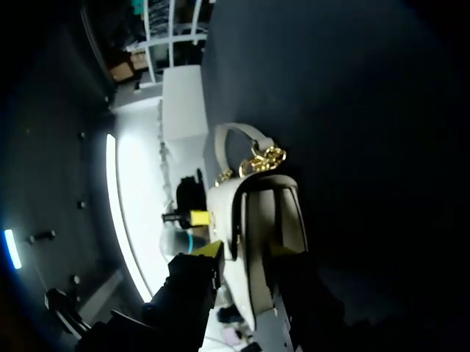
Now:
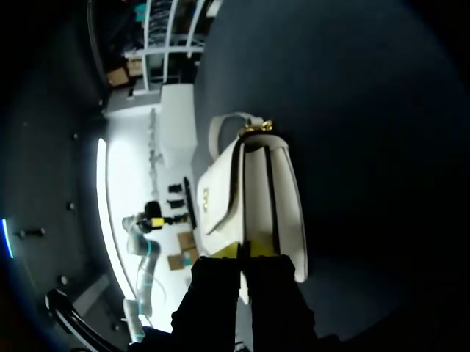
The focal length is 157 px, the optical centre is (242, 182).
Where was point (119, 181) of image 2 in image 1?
[130, 176]
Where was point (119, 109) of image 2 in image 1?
[126, 104]
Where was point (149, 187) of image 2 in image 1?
[161, 180]
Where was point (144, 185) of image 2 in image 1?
[155, 179]
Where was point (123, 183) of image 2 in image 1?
[134, 178]
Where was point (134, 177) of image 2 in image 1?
[145, 171]
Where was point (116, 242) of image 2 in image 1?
[129, 237]
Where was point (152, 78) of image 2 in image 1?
[158, 70]
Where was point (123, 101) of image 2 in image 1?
[130, 95]
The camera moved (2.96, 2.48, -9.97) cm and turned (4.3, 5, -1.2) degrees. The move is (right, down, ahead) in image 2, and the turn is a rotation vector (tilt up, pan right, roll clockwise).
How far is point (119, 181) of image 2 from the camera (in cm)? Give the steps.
Match in image 1: (130, 176)
Lens distortion: too large to triangulate
Depth by eye ≈ 240.7 cm
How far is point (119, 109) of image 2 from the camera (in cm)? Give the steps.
Match in image 1: (126, 104)
Lens distortion: too large to triangulate
Depth by eye ≈ 240.6 cm
